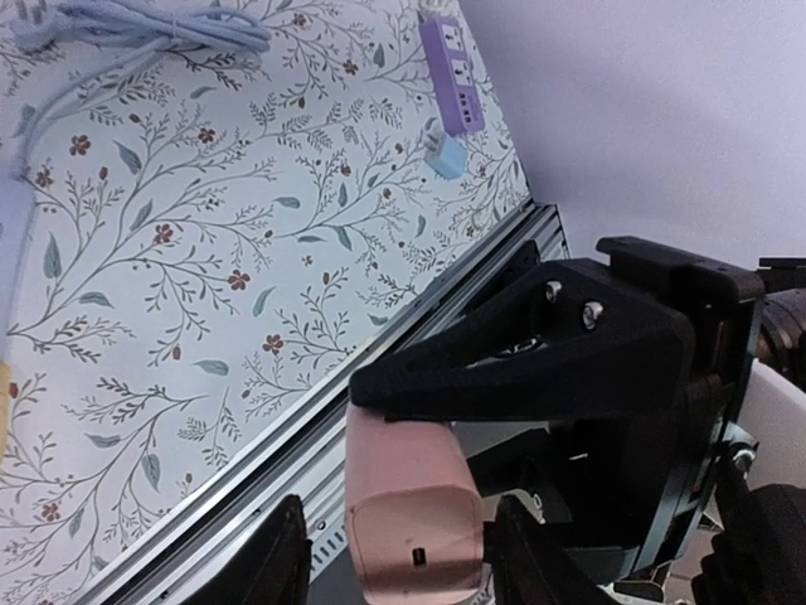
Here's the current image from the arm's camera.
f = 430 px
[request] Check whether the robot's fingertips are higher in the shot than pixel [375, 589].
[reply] Yes.
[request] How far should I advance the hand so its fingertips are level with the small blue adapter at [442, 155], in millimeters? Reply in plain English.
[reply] Projected onto the approach axis, the distance from the fingertips to the small blue adapter at [442, 155] comes to 431 mm.
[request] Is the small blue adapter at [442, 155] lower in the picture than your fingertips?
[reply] No.
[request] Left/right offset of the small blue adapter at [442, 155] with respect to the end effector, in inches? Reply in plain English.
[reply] The side offset from the fingertips to the small blue adapter at [442, 155] works out to 1.9 in to the right.
